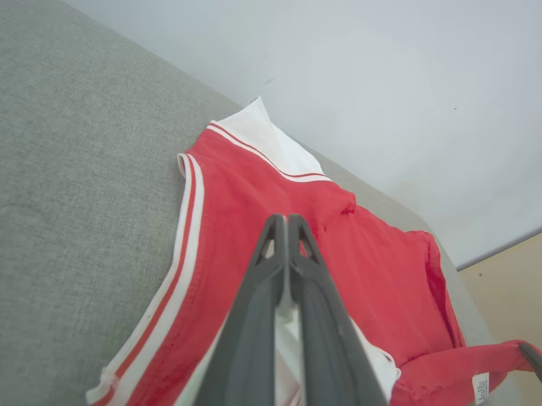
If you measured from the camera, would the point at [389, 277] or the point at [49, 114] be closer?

point at [49, 114]

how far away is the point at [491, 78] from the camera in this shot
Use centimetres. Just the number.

56.5

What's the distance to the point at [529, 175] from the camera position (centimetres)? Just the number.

85.7

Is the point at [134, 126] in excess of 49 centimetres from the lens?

no

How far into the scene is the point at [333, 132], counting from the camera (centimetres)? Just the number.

62.2

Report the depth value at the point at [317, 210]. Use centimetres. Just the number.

27.3

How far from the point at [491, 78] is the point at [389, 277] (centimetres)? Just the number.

54.9

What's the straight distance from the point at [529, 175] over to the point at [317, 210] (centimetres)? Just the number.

98.6

